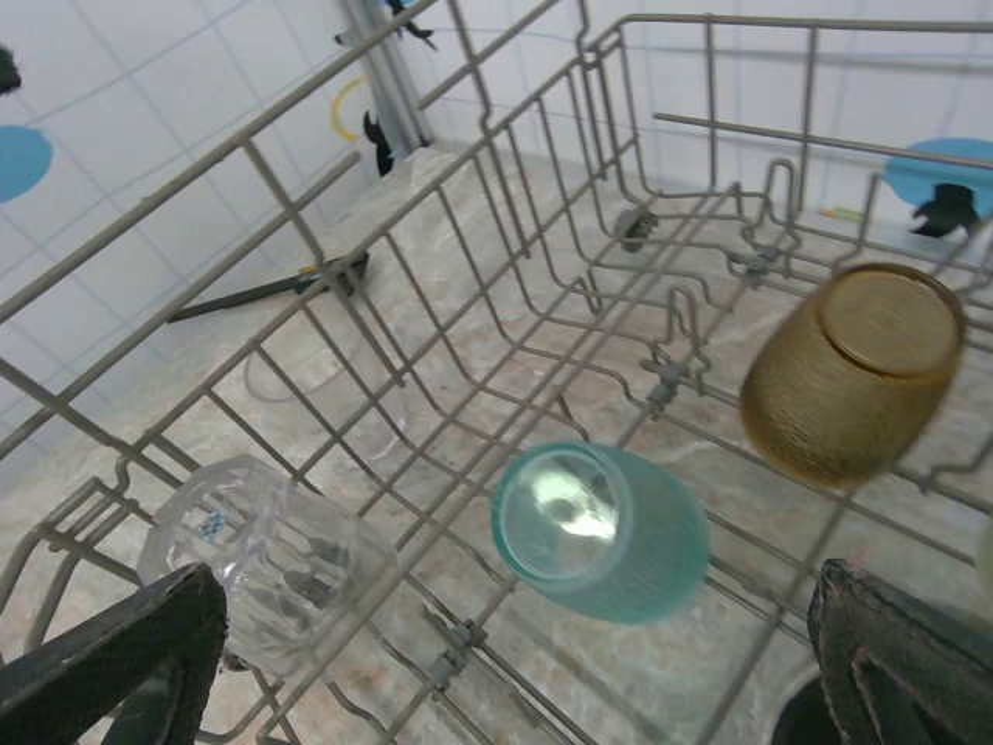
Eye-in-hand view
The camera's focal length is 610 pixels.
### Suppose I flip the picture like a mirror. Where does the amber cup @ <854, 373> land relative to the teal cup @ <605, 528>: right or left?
left

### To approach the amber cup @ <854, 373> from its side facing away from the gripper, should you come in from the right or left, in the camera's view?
right

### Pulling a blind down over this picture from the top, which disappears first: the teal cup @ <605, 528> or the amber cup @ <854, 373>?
the amber cup

